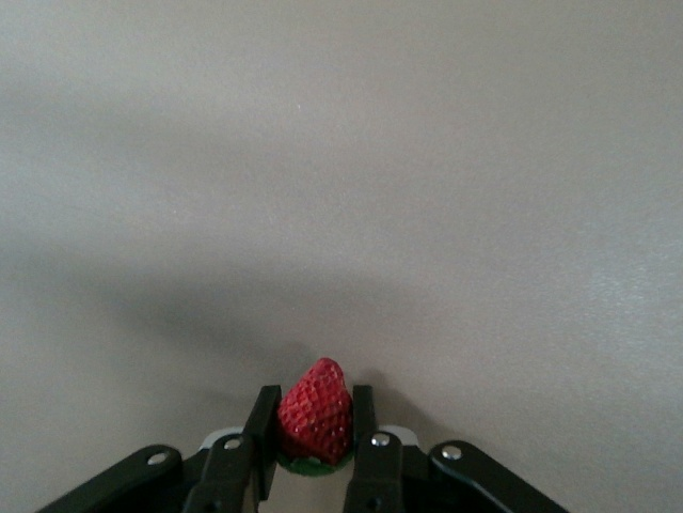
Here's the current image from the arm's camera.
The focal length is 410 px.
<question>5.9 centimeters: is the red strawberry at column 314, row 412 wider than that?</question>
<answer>No.</answer>
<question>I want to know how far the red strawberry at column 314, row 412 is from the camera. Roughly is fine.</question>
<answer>0.14 meters.</answer>
